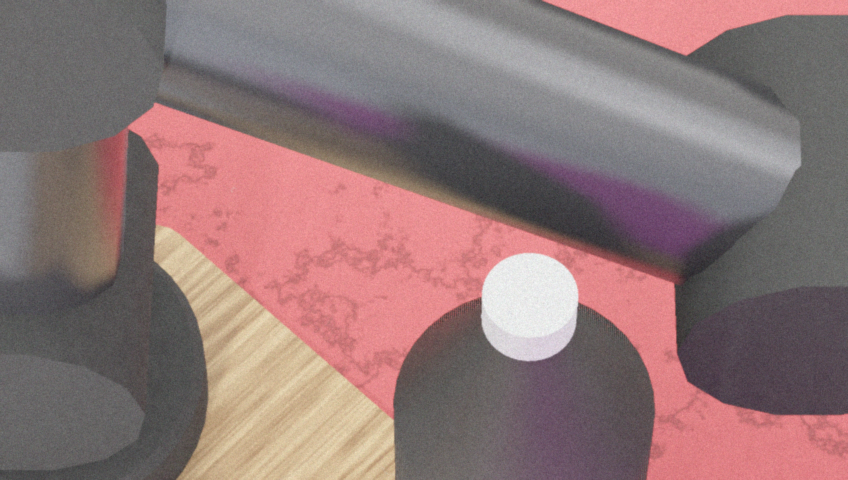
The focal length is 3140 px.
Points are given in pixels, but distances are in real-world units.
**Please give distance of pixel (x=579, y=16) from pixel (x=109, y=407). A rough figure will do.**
about 25 cm

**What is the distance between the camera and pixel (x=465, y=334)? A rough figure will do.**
about 102 cm

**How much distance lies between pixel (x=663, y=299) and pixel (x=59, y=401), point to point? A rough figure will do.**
about 28 cm

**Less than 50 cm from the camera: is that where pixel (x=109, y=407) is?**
no

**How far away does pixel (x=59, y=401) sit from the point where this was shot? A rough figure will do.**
about 119 cm

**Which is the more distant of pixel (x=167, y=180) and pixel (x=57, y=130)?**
pixel (x=167, y=180)

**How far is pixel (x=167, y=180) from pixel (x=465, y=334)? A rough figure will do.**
about 38 cm

